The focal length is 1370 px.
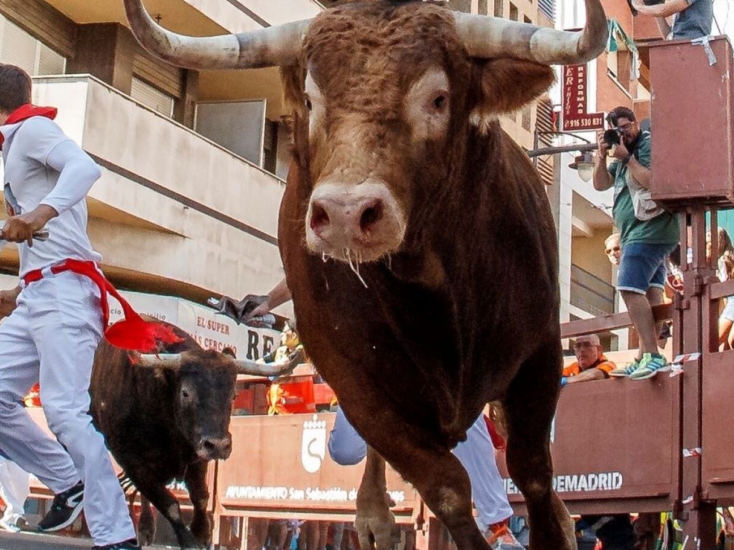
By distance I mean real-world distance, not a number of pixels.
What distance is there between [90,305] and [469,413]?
2280 mm

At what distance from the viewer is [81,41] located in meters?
23.9

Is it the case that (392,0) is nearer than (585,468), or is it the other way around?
(392,0)

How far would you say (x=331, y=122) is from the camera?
13.2 ft

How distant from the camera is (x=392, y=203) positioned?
3.74m

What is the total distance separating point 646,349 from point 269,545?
245 inches

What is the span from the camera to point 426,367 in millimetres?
4588

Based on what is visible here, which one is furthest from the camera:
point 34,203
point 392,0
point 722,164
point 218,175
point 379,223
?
point 218,175

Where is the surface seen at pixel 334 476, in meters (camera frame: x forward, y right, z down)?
(12.29, -0.29, 1.80)

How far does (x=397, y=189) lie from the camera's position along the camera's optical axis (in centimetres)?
387

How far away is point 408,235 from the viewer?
13.5ft

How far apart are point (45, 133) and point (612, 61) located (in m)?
38.9

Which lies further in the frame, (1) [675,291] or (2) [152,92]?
(2) [152,92]

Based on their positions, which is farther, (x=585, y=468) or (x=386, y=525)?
(x=585, y=468)

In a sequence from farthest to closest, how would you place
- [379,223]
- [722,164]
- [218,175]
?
[218,175] → [722,164] → [379,223]

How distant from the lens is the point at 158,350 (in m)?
10.4

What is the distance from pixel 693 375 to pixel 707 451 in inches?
19.0

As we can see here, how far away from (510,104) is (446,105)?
11.5 inches

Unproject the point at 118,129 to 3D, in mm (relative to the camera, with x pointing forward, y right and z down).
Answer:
(21958, -4005, -2351)

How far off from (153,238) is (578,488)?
14961 mm

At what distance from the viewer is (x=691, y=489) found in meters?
8.30

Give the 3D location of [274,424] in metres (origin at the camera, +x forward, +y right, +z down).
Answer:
(13.17, -0.89, 1.43)

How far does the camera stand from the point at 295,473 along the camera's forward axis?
41.9 ft
